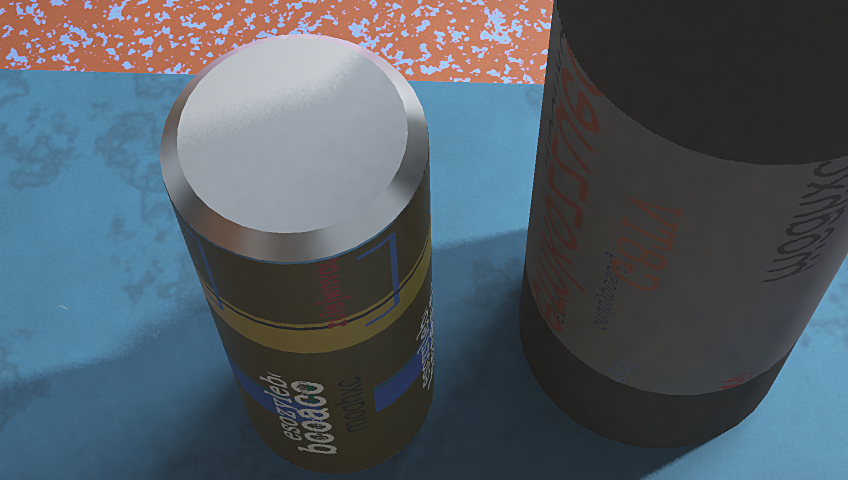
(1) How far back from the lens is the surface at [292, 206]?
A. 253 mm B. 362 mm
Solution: A
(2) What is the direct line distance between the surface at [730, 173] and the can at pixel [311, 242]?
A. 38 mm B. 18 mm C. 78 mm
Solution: C
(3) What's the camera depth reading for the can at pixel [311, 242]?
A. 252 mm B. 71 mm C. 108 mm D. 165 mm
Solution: A
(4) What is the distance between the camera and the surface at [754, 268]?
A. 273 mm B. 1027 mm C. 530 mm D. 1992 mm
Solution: A
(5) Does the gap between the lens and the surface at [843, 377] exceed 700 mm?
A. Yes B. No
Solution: B
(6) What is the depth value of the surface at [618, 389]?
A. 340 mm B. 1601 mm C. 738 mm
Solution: A
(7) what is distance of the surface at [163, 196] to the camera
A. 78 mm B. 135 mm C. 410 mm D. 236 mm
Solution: C
